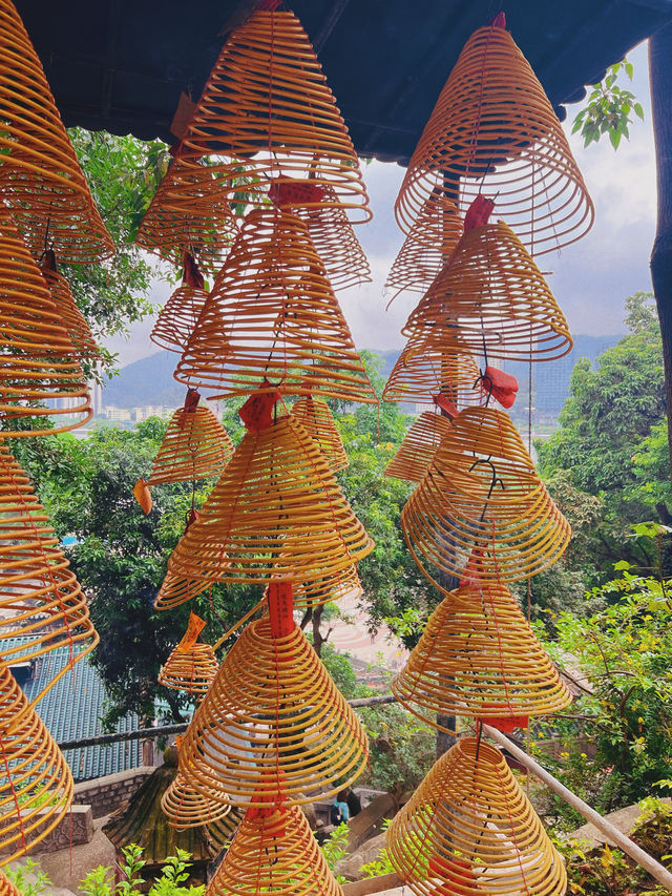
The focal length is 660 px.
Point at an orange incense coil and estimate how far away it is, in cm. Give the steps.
Location: (498, 148)
Opposite edges: (458, 60), (548, 251)
Size in the image = √((548 − 458)² + (251 − 60)²) = 211 px
Physical size ≈ 49.2 cm
Depth = focal length × physical size / size in the image = 660 × 49.2 / 211 = 153.9 cm
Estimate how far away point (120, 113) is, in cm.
181.2
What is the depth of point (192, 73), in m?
1.691
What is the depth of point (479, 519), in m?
1.501
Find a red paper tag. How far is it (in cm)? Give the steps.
Location: (280, 608)
Opposite edges: (279, 582), (282, 637)
Size in the image = √((282 − 279)² + (637 − 582)²) = 55 px
Physical size ≈ 11.9 cm
Depth = focal length × physical size / size in the image = 660 × 11.9 / 55 = 142.8 cm
